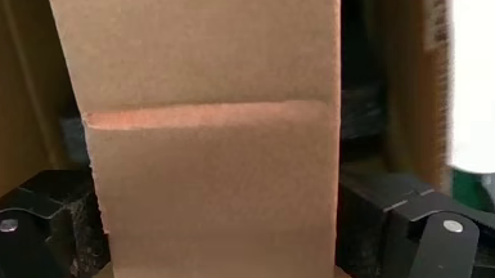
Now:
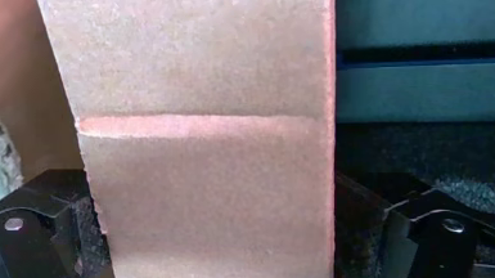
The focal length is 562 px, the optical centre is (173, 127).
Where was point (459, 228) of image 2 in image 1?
on the gripper
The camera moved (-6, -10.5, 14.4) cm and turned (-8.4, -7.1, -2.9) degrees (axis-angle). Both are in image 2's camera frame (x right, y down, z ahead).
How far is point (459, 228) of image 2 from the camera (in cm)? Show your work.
In image 1: it moves with the camera, so can't triangulate
Estimated depth ≈ 11.8 cm
